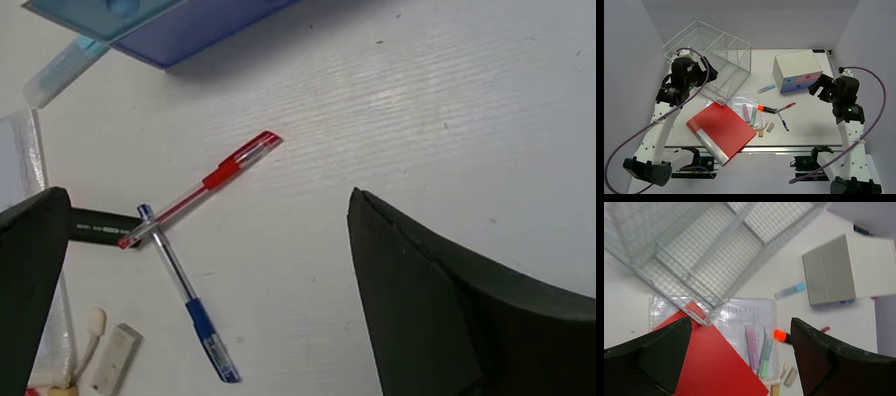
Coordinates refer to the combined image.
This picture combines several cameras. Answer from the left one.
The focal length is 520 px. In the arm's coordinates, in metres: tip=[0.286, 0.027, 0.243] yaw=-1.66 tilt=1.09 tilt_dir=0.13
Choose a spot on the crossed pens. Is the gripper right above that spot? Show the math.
Crossed pens: at (197, 314)
Where the gripper would land: (350, 216)
Error right in the image ≈ -0.114 m
Error up in the image ≈ -0.073 m
Image right, in the arm's axes = (cos(yaw), sin(yaw)) = (cos(-1.66), sin(-1.66)) = (-0.089, -0.996)
Image up, in the arm's axes = (-sin(yaw), cos(yaw)) = (0.996, -0.089)
Move = error right × image right + error up × image up = -0.114 × (-0.089, -0.996) + (-0.073) × (0.996, -0.089) = (-0.063, 0.120) m
Goal = tip + move = (0.286, 0.027) + (-0.063, 0.120) = (0.223, 0.147) m
Distance to move = √((-0.063)² + 0.120²) = 0.136 m
Lined up (within 0.02 m)? 0.136 ≥ 0.02, so no
